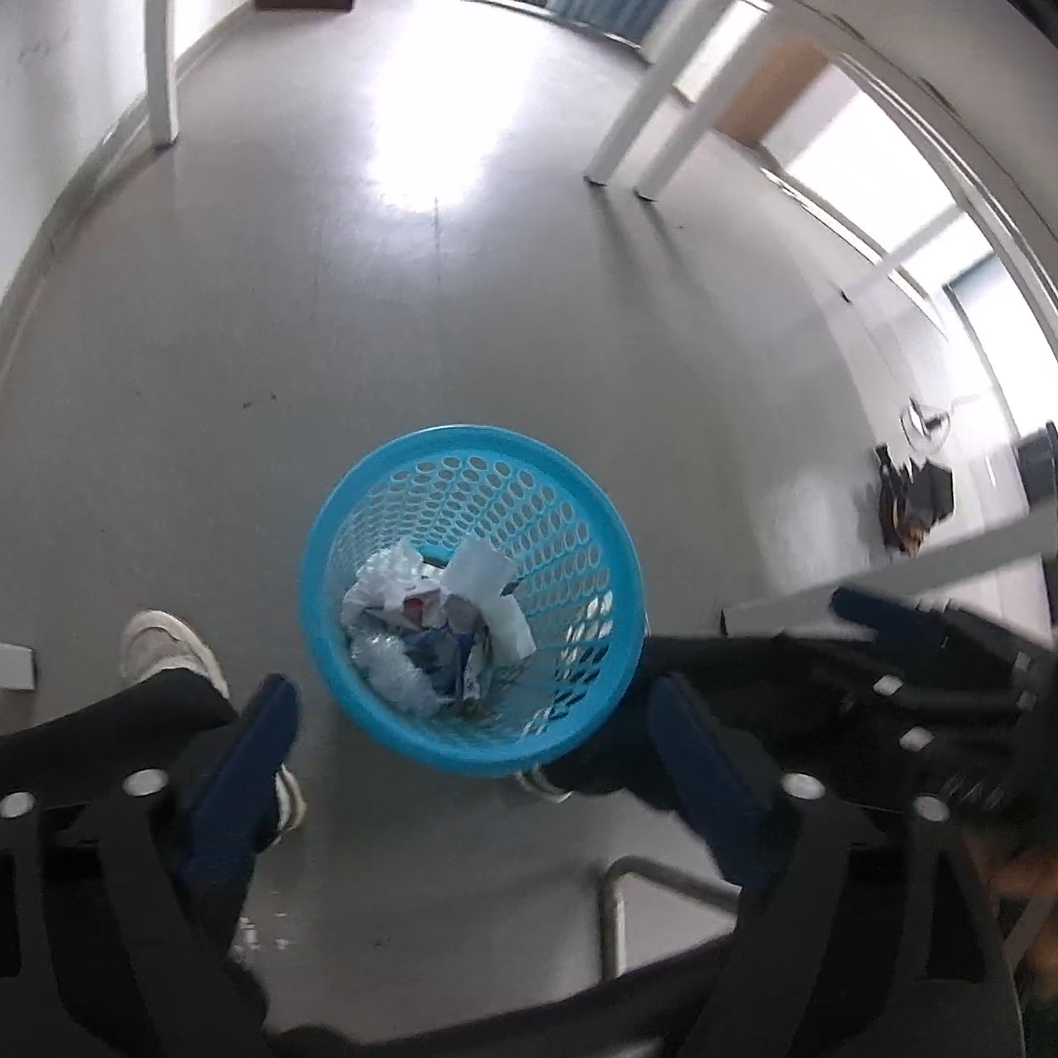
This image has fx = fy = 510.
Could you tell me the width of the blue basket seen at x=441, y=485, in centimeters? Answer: Around 26.4 cm.
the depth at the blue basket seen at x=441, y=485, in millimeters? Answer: Around 455 mm.
